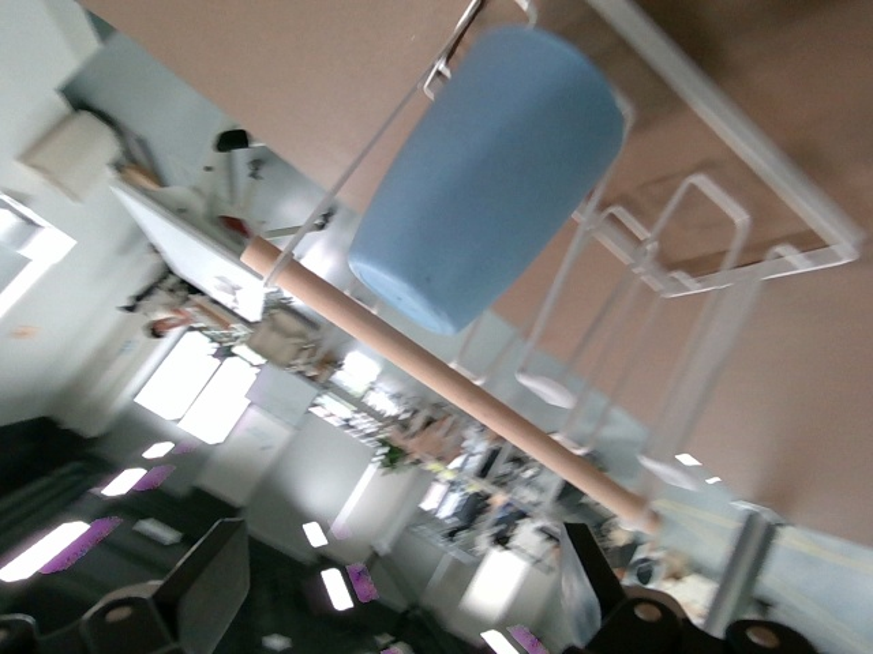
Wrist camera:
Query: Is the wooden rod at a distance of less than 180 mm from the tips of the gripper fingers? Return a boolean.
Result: true
